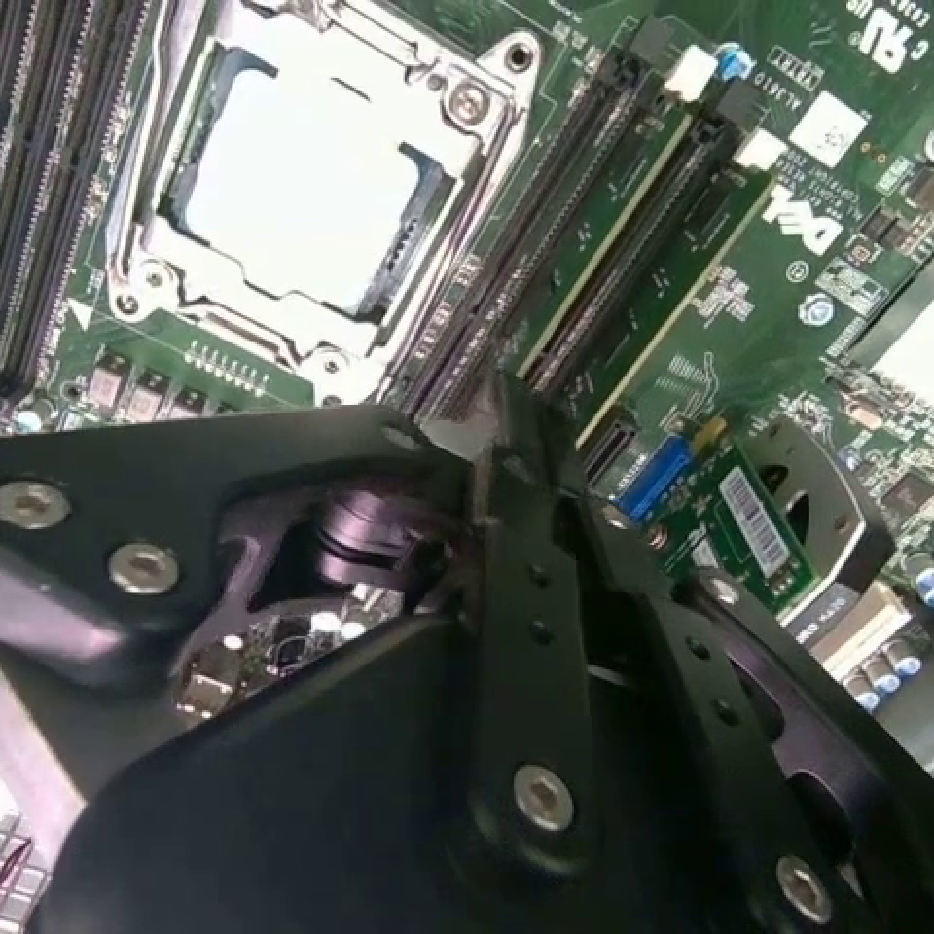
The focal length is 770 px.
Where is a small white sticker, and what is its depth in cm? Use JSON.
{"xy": [831, 127], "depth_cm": 16.8}
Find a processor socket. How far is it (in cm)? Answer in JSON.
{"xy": [335, 156], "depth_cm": 16.6}
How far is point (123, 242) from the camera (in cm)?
17.8
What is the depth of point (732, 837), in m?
0.069
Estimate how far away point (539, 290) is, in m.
0.186
